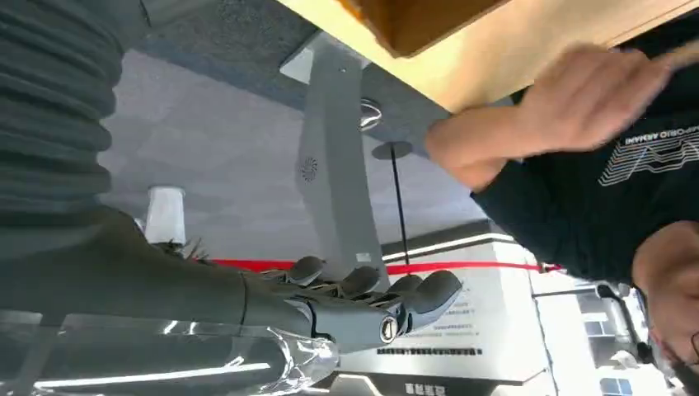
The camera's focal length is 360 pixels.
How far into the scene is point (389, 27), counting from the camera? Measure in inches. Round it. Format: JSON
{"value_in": 8}
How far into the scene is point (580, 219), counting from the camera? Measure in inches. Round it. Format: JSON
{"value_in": 25}
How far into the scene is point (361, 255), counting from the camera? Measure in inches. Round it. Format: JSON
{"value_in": 48}
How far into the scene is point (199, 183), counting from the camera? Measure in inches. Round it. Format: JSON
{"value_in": 104}
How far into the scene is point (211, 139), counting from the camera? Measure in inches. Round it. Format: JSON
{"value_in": 81}
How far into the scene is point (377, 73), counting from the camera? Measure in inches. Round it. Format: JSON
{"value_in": 64}
